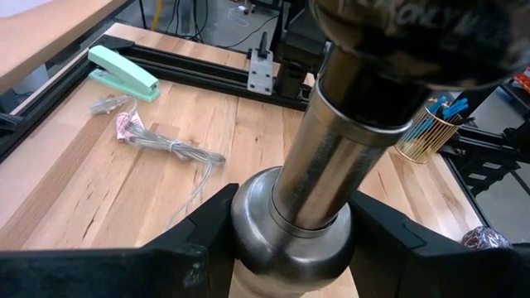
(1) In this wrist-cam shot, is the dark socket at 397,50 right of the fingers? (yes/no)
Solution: Yes.
